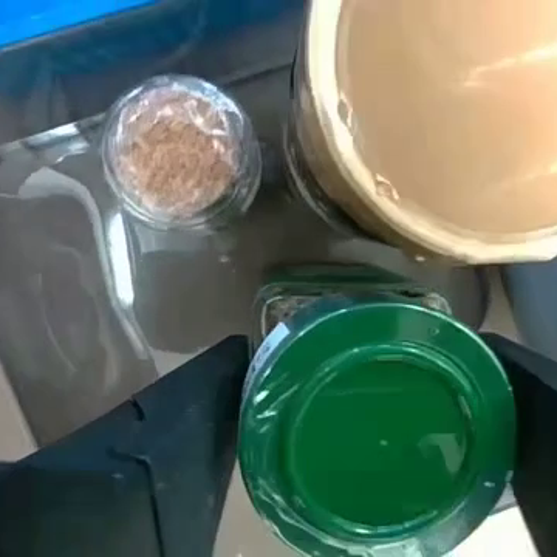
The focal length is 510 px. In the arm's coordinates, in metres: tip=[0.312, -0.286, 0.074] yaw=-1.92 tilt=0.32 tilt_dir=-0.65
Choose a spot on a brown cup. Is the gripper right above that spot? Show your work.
Brown cup: pixel (491, 115)
Spot straight below the gripper: (375, 361)
Error right in the image ≈ 0.010 m
Error up in the image ≈ 0.044 m
Image right, in the arm's axes = (cos(yaw), sin(yaw)) = (cos(-1.92), sin(-1.92)) = (-0.342, -0.940)
Image up, in the arm's axes = (-sin(yaw), cos(yaw)) = (0.940, -0.342)
Move = error right * image right + error up * image up = 0.010 * (-0.342, -0.940) + 0.044 * (0.940, -0.342) = (0.038, -0.024) m
Goal = tip + move = (0.312, -0.286) + (0.038, -0.024) = (0.350, -0.310) m
Distance to move = sqrt(0.038^2 + (-0.024)^2) = 0.045 m
Lined up (within 0.02 m)? 0.045 >= 0.02, so no
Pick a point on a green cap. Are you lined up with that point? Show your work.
Green cap: pixel (378, 406)
Spot straight below the gripper: (375, 361)
Error right in the image ≈ -0.007 m
Error up in the image ≈ 0.001 m
Image right, in the arm's axes = (cos(yaw), sin(yaw)) = (cos(-1.92), sin(-1.92)) = (-0.342, -0.940)
Image up, in the arm's axes = (-sin(yaw), cos(yaw)) = (0.940, -0.342)
Move = error right * image right + error up * image up = -0.007 * (-0.342, -0.940) + 0.001 * (0.940, -0.342) = (0.003, 0.006) m
Goal = tip + move = (0.312, -0.286) + (0.003, 0.006) = (0.315, -0.280) m
Distance to move = sqrt(0.003^2 + 0.006^2) = 0.007 m
Lined up (within 0.02 m)? 0.007 < 0.02, so yes
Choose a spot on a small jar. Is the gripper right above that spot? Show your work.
Small jar: pixel (180, 146)
Spot straight below the gripper: (375, 361)
Error right in the image ≈ -0.044 m
Error up in the image ≈ 0.049 m
Image right, in the arm's axes = (cos(yaw), sin(yaw)) = (cos(-1.92), sin(-1.92)) = (-0.342, -0.940)
Image up, in the arm's axes = (-sin(yaw), cos(yaw)) = (0.940, -0.342)
Move = error right * image right + error up * image up = -0.044 * (-0.342, -0.940) + 0.049 * (0.940, -0.342) = (0.061, 0.025) m
Goal = tip + move = (0.312, -0.286) + (0.061, 0.025) = (0.373, -0.261) m
Distance to move = sqrt(0.061^2 + 0.025^2) = 0.066 m
Lined up (within 0.02 m)? 0.066 >= 0.02, so no
